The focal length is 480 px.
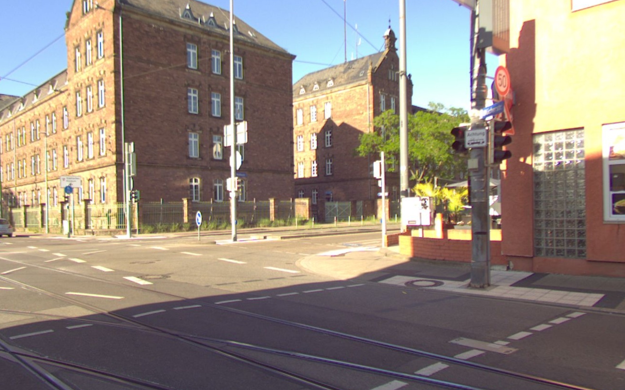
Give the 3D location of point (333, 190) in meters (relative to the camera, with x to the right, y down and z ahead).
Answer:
(2.60, -0.50, 65.29)

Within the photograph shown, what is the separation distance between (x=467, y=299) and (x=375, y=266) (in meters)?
3.98

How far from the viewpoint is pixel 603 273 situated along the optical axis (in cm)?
998

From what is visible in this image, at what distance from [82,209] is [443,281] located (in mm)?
31340

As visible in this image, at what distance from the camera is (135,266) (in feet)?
45.1

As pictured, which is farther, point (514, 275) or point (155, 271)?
point (155, 271)

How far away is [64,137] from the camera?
45.3 metres

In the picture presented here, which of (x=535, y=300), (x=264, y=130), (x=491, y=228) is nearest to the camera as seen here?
(x=535, y=300)

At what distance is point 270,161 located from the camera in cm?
4783

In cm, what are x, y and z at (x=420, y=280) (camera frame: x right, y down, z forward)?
(233, 182, 1071)

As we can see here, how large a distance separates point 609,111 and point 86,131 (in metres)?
38.2

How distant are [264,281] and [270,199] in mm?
36965

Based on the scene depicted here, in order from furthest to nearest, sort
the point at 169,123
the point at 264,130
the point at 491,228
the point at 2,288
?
the point at 264,130 → the point at 169,123 → the point at 491,228 → the point at 2,288

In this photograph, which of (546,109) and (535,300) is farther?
(546,109)

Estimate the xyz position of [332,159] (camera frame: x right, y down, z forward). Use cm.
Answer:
(255, -463, 6533)

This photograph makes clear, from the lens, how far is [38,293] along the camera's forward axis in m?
8.83

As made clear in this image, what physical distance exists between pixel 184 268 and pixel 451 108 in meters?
49.0

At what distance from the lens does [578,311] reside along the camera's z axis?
303 inches

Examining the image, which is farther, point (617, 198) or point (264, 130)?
point (264, 130)

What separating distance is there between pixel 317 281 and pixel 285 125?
39.7 m

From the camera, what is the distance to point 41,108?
163 feet

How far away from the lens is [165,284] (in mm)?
10052

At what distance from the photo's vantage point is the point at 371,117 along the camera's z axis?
2420 inches
